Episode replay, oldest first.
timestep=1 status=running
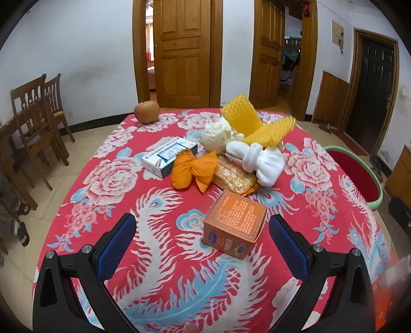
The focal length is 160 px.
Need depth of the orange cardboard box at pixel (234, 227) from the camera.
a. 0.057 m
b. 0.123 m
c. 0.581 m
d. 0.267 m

b.

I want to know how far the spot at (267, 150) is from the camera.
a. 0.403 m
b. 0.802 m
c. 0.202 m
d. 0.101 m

c.

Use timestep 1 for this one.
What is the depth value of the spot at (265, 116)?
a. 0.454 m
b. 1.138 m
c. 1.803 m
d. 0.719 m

a.

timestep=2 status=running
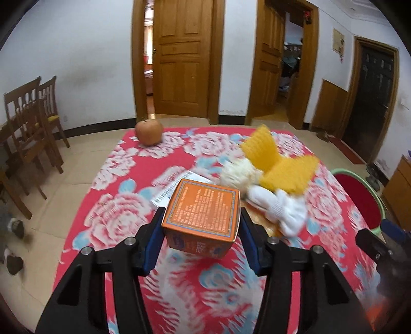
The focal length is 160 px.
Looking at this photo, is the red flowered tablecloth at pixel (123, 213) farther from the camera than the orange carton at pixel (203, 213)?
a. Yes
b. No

a.

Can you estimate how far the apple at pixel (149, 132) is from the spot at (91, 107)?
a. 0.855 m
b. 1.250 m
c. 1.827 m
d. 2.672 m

c.

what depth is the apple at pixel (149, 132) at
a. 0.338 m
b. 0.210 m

a.

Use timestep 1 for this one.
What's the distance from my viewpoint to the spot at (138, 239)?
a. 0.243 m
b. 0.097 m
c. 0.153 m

c.

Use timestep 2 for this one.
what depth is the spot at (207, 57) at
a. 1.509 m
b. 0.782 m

a.

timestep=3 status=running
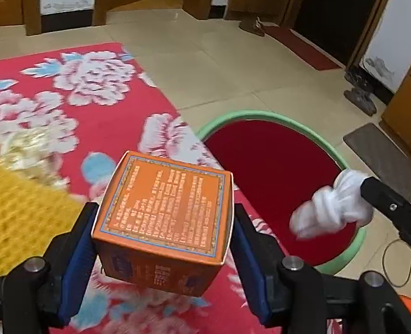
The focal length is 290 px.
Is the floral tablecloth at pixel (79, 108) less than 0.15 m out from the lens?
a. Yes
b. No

b.

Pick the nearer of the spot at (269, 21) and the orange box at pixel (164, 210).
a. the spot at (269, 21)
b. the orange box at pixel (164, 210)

b.

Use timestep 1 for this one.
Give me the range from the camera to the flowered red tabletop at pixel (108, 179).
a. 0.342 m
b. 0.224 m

b.

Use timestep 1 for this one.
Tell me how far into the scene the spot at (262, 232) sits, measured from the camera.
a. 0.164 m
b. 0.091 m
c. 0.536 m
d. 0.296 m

a.

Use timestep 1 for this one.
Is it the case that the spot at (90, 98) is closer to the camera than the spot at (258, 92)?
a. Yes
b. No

a.

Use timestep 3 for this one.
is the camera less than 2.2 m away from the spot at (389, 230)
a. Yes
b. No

a.

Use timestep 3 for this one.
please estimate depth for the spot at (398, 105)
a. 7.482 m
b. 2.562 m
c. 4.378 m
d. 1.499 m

d.

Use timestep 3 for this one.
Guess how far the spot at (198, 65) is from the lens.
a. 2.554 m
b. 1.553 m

b.

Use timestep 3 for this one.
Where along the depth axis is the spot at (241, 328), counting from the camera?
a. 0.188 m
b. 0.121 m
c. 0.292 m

a.

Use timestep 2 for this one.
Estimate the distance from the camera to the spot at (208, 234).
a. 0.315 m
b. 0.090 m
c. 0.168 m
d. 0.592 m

b.

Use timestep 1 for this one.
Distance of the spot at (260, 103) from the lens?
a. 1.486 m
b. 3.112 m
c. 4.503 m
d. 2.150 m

d.

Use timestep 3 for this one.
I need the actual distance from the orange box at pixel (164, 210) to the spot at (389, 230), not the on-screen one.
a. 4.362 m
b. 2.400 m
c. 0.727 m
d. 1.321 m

d.

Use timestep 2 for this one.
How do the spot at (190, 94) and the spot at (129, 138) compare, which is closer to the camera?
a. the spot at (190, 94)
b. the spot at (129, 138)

b.

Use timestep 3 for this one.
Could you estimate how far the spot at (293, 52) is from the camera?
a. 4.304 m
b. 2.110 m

b.

